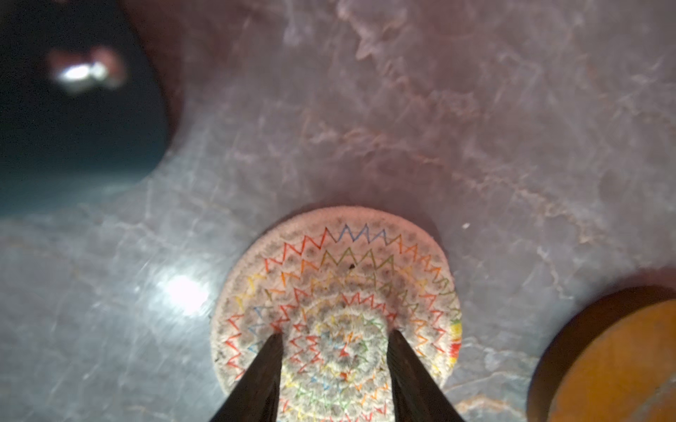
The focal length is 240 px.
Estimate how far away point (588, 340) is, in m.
0.109
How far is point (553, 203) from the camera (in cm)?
10.5
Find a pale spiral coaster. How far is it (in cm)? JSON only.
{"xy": [343, 276], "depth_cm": 9.2}
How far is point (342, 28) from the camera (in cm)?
8.3
